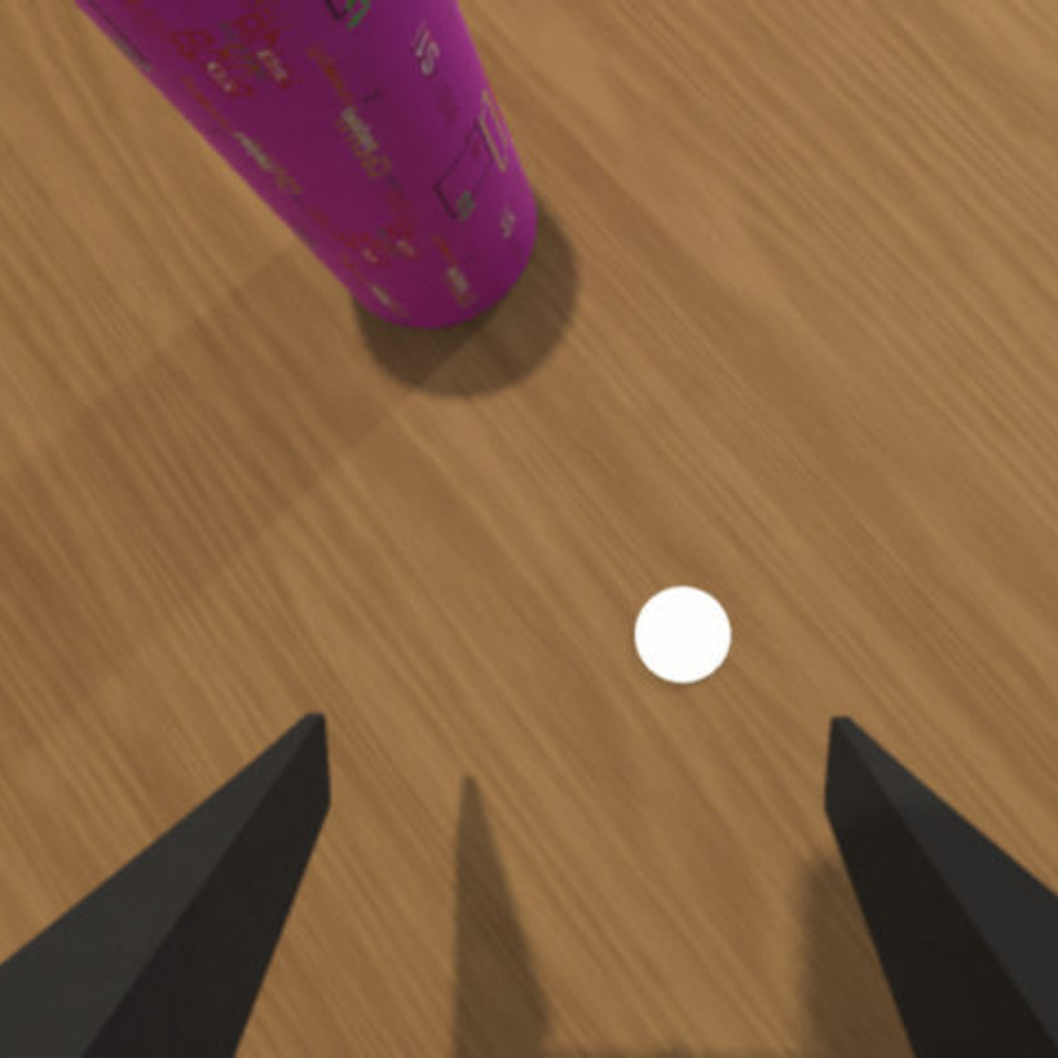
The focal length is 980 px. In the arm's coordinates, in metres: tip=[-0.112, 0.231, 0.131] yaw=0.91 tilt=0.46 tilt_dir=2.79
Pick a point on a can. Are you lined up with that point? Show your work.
Can: at (351, 137)
Where the gripper would land: (622, 738)
Gap right in the image ≈ -0.037 m
Gap up in the image ≈ 0.103 m
Image right, in the arm's axes = (cos(yaw), sin(yaw)) = (cos(0.91), sin(0.91)) = (0.614, 0.790)
Image up, in the arm's axes = (-sin(yaw), cos(yaw)) = (-0.790, 0.614)
Move = gap right × image right + gap up × image up = -0.037 × (0.614, 0.790) + 0.103 × (-0.790, 0.614) = (-0.104, 0.034) m
New position = tip + move = (-0.112, 0.231) + (-0.104, 0.034) = (-0.216, 0.265) m
Distance to move = √((-0.104)² + 0.034²) = 0.109 m
Lined up (within 0.02 m)? 0.109 ≥ 0.02, so no
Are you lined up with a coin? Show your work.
Coin: at (682, 635)
Where the gripper would land: (622, 738)
Gap right in the image ≈ 0.014 m
Gap up in the image ≈ 0.024 m
Image right, in the arm's axes = (cos(yaw), sin(yaw)) = (cos(0.91), sin(0.91)) = (0.614, 0.790)
Image up, in the arm's axes = (-sin(yaw), cos(yaw)) = (-0.790, 0.614)
Move = gap right × image right + gap up × image up = 0.014 × (0.614, 0.790) + 0.024 × (-0.790, 0.614) = (-0.010, 0.026) m
New position = tip + move = (-0.112, 0.231) + (-0.010, 0.026) = (-0.122, 0.257) m
Distance to move = √((-0.010)² + 0.026²) = 0.028 m
Lined up (within 0.02 m)? 0.028 ≥ 0.02, so no
